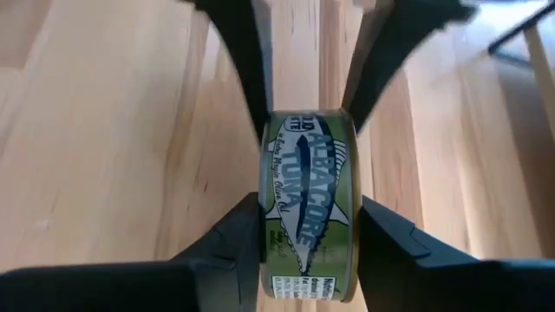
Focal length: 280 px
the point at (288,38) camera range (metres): 0.22
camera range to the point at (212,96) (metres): 0.19
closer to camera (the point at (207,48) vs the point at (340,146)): point at (340,146)
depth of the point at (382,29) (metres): 0.10
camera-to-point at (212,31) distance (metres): 0.20
